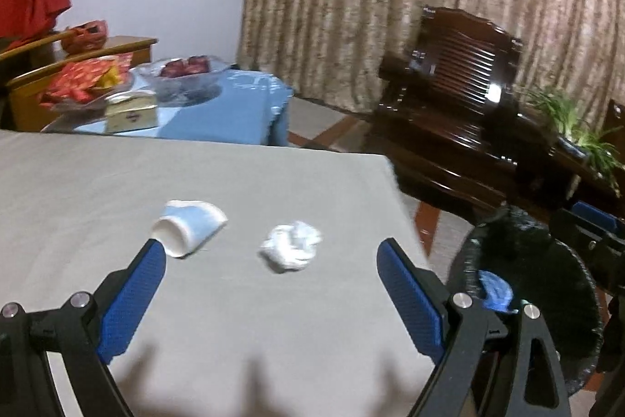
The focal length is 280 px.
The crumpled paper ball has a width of 58 mm.
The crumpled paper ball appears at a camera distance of 305 mm.
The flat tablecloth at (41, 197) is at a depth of 350 mm.
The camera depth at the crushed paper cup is 298 mm.
